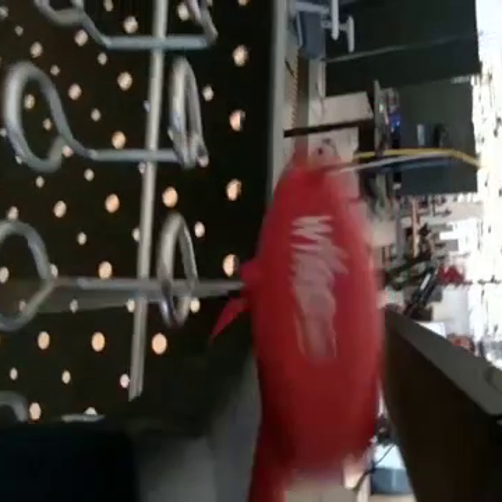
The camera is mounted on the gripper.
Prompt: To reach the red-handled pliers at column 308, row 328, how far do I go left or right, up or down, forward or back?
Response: left: 5 millimeters, up: 14 millimeters, back: 23 millimeters

